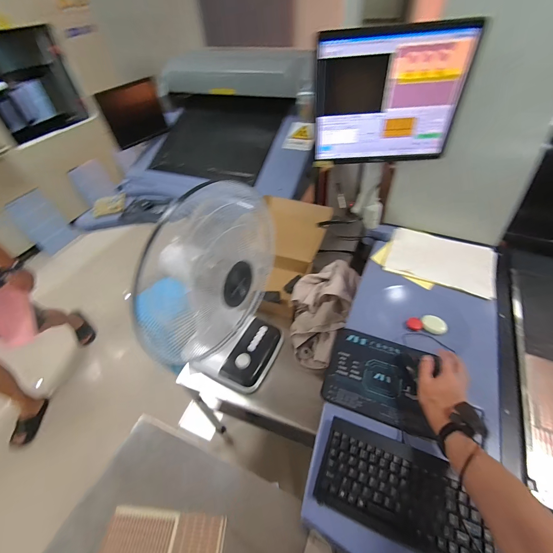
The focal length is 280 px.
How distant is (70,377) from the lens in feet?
5.737

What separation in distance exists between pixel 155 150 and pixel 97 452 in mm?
1996

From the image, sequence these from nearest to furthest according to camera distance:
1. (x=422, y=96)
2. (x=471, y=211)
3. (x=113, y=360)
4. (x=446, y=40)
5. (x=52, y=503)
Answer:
(x=446, y=40) → (x=422, y=96) → (x=471, y=211) → (x=52, y=503) → (x=113, y=360)

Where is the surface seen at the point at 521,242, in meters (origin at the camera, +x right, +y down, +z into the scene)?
(1.066, -0.150, 1.223)

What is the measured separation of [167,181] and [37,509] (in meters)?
1.965

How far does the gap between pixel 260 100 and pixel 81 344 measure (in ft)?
6.303

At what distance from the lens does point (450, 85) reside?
0.669 m

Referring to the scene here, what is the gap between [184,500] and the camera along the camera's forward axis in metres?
0.781

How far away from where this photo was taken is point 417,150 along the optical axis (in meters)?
0.785

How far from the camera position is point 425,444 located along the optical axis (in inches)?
22.15

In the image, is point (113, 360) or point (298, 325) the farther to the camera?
point (113, 360)

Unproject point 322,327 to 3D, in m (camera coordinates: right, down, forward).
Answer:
(0.157, 0.176, 0.966)

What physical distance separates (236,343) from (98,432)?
5.237 feet

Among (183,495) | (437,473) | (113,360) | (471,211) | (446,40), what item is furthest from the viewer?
(113,360)

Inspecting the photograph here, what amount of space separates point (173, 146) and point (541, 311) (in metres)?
1.962

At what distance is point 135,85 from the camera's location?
5.367ft

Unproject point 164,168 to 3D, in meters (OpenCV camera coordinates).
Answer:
(-0.711, -0.684, 1.777)

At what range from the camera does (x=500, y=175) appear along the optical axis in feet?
2.757

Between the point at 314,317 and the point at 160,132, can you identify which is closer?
the point at 314,317

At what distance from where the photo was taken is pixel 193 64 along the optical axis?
1.645 m

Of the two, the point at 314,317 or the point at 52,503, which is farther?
the point at 52,503

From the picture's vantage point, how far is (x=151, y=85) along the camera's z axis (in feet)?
5.479

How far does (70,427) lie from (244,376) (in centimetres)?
153.5
